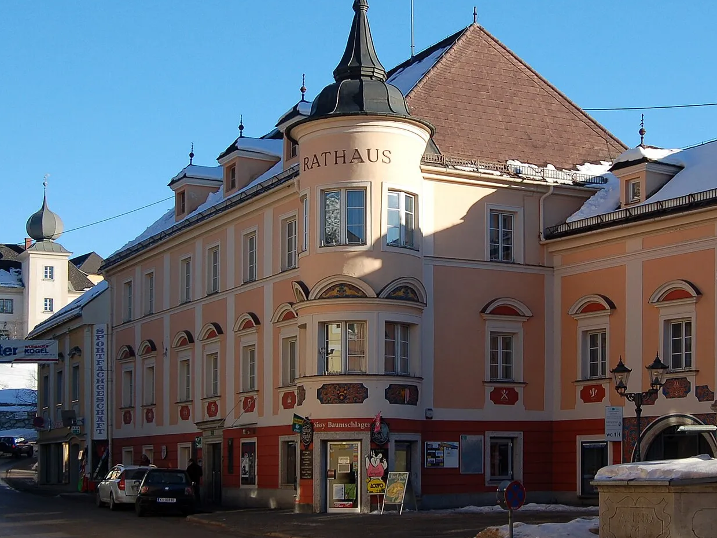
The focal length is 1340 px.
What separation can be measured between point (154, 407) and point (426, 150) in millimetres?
17074

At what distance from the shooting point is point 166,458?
4677cm

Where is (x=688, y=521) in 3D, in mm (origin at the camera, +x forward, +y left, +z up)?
(18740, -4630, -3543)

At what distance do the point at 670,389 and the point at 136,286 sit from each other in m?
24.5

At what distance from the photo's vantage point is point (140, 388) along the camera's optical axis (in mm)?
50074

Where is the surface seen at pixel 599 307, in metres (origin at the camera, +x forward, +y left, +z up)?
(36.49, -6.59, -1.05)

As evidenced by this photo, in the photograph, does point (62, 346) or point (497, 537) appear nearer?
point (497, 537)

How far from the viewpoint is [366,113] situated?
34.8 meters

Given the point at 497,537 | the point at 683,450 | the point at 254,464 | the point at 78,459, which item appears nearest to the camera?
the point at 497,537

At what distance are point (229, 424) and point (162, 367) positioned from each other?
7065 mm

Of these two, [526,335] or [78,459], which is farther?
[78,459]

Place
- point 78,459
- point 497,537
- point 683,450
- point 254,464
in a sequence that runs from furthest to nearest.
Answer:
point 78,459
point 254,464
point 683,450
point 497,537

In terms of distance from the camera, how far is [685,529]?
18746 millimetres

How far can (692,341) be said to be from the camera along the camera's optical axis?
110 ft

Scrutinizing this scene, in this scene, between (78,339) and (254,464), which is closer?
(254,464)

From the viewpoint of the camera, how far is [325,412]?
34.6 m

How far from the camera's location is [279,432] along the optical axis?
38121mm

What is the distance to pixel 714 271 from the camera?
107 ft

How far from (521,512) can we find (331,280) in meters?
7.77

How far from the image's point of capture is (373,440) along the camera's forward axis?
112 feet

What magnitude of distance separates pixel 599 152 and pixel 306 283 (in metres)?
11.3

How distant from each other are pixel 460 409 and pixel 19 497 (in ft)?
58.3

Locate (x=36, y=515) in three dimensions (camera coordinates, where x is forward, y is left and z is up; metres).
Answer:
(35.38, 8.35, -6.37)
